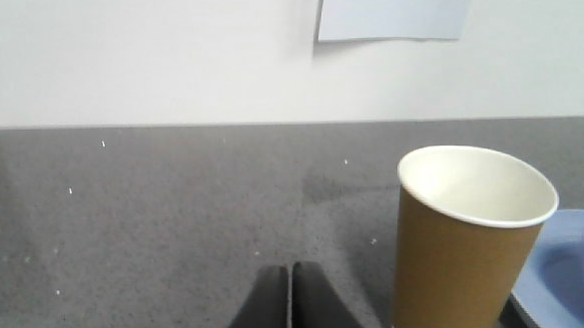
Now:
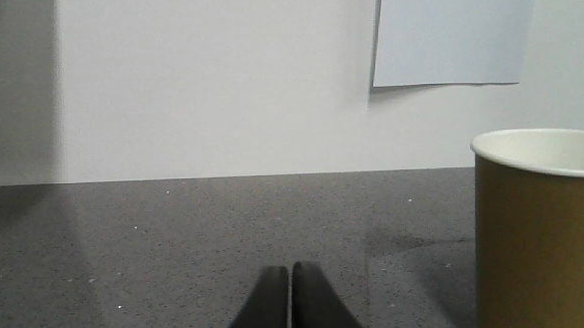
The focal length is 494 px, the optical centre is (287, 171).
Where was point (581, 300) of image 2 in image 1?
[478, 315]
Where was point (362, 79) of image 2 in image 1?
[307, 30]
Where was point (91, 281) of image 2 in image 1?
[27, 260]
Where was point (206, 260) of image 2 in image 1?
[144, 235]
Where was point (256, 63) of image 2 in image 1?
[196, 7]
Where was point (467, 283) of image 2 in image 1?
[388, 262]
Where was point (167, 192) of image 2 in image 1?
[102, 145]
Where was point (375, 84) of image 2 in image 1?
[320, 37]
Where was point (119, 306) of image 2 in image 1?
[57, 291]
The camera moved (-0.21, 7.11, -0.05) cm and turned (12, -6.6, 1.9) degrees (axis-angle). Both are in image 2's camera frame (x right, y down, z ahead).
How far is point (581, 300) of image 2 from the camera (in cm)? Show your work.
Match in image 1: (478, 315)
Lens distortion: small
Corrected for the turn = (478, 315) rotated by (-12, 6.6, -1.9) degrees = (576, 440)
Disparity in y = 440 - 300 = 140 px
Pixels from centre = 440 - 171 = 269 px
Depth = (focal length · move down - pixels from centre · move ahead) / disparity = (494 · 7.11 - 269 · (-0.05)) / 140 = (3512.34 - (-13.45)) / 140 = 3525.79 / 140 = 25.2 cm
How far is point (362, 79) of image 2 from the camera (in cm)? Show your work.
Match in image 1: (307, 30)
Lens distortion: small
Corrected for the turn = (307, 30) rotated by (-12, 6.6, -1.9) degrees = (360, 135)
Disparity in y = 135 - 79 = 56 px
Pixels from centre = 135 - 171 = -36 px
Depth = (focal length · move down - pixels from centre · move ahead) / disparity = (494 · 7.11 - (-36) · (-0.05)) / 56 = (3512.34 - 1.8) / 56 = 3510.54 / 56 = 62.7 cm
